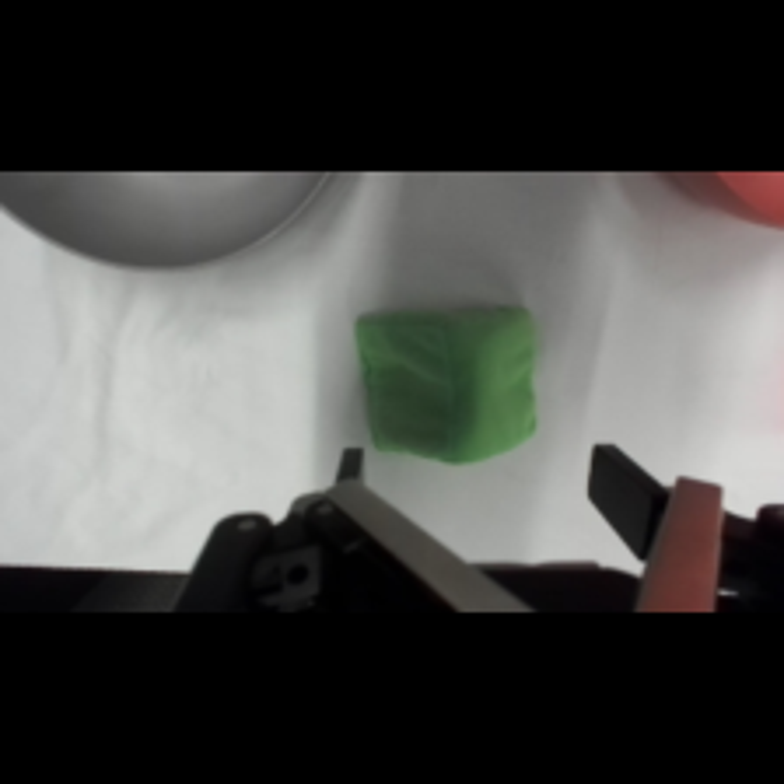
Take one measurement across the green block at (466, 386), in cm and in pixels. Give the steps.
True size: about 8.8 cm
Edges: (370, 390), (531, 384)
Size in the image = sqrt((531 - 370)^2 + (390 - 384)^2) = 161 px
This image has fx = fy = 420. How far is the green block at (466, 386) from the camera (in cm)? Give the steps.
Distance = focal length * true size / size in the image = 420 * 8.8 / 161 = 23.0 cm
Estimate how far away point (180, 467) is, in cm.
26.9
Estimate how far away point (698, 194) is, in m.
0.204
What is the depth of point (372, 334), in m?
0.227
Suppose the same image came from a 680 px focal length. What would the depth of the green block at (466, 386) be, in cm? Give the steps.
Distance = focal length * true size / size in the image = 680 * 8.8 / 161 = 37.2 cm
